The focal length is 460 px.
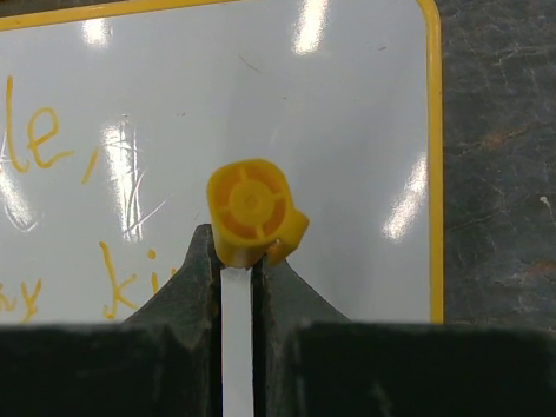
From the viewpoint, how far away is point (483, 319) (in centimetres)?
31.4

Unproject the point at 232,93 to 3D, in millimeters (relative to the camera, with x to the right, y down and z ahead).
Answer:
(-20, -51, 201)

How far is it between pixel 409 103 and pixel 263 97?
6.2cm

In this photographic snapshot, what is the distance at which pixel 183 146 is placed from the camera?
0.208 m

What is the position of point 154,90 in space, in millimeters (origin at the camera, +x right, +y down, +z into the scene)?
(-56, -54, 203)

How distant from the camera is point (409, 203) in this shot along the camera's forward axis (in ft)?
0.682

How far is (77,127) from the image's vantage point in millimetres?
210

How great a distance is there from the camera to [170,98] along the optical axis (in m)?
0.203

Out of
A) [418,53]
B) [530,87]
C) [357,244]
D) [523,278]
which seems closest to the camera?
[418,53]

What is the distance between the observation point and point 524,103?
36.7 centimetres

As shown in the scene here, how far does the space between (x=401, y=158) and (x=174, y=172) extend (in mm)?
102

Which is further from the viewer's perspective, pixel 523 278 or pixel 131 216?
pixel 523 278

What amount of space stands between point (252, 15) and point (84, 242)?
5.33 inches

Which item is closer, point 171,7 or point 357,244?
point 171,7

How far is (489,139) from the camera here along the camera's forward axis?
0.359 meters

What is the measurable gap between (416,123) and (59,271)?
18.7cm

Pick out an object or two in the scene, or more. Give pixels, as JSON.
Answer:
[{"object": "marker", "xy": [249, 212]}]

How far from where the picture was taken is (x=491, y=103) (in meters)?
0.370
